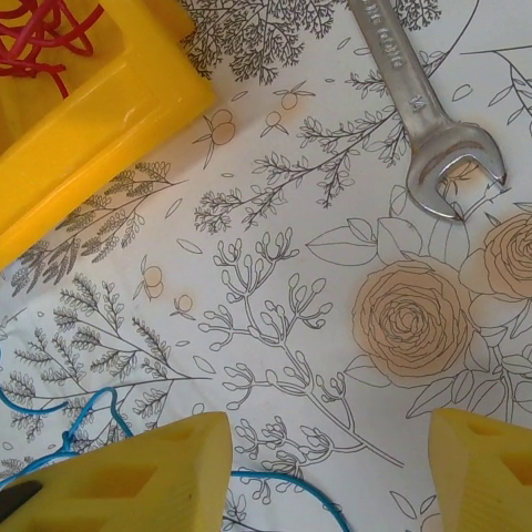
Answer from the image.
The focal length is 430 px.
Question: If someone looks at a mirrored copy of this photo, which side, right or left, should they search for the bin at (90,123)?
Answer: right

Question: In a 1x2 grid whose cells are indexed by increasing x, which cell contains the bin at (90,123), column 1 or column 0?
Answer: column 0

